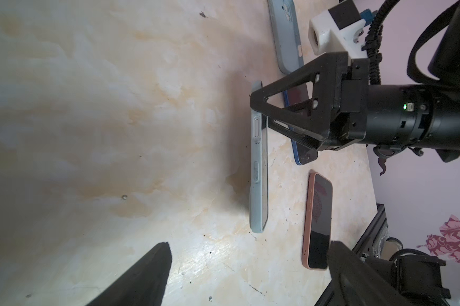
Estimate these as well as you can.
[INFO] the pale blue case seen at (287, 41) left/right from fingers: 3 inches to the right
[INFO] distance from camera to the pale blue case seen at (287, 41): 13 inches
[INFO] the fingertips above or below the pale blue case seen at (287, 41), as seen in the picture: below
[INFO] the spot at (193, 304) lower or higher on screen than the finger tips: lower
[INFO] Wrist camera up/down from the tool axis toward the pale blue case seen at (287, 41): up
